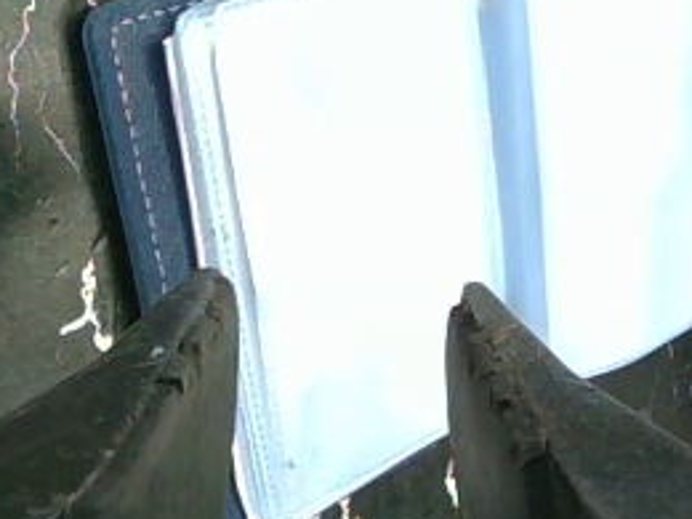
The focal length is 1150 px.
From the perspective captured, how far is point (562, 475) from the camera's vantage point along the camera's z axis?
0.275 feet

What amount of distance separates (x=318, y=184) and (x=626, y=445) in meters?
0.113

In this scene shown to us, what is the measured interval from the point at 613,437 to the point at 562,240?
0.143 meters

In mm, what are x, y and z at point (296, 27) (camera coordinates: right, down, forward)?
(-8, -38, 187)

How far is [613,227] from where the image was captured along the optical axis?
0.238 metres

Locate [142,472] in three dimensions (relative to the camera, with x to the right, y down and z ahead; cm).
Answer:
(-1.5, 1.6, 8.7)

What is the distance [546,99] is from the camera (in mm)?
221

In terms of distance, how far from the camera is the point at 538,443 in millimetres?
91

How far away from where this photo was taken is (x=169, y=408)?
0.327 feet

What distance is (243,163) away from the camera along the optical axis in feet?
0.613

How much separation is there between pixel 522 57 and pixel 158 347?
0.405ft

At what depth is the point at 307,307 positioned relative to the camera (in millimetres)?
202

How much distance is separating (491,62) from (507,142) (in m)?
0.016

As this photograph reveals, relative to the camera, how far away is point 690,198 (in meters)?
0.249

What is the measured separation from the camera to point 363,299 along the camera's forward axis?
8.26 inches

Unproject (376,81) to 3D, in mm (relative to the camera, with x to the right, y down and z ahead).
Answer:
(5, -31, 200)
